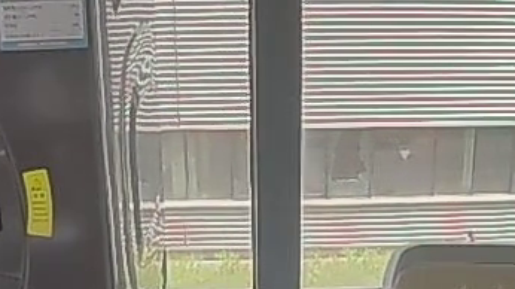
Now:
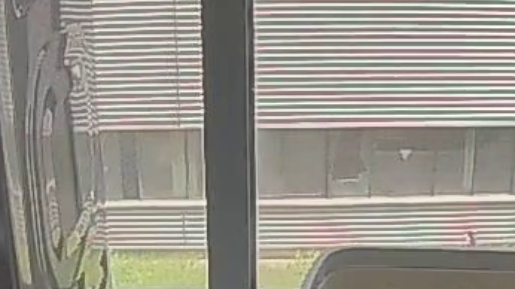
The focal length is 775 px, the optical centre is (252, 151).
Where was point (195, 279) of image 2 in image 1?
[239, 279]
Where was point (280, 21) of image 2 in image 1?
[326, 21]
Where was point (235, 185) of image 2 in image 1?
[283, 185]
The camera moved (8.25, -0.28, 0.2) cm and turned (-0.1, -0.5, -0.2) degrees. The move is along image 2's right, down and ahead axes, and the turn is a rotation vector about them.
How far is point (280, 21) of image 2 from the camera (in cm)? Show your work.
In image 1: (326, 21)
Lens distortion: small
Without the rotation = (326, 21) rotated by (0.1, 0.5, 0.2) degrees = (333, 20)
Shift in x = 333 - 280 = 53 px
Pixels from centre = 333 - 252 = 81 px
Depth = (focal length × move right - pixels from centre × move ahead) / shift = (775 × 8.25 - 81 × 0.2) / 53 = (6393.75 - 16.2) / 53 = 6377.55 / 53 = 120.3 cm
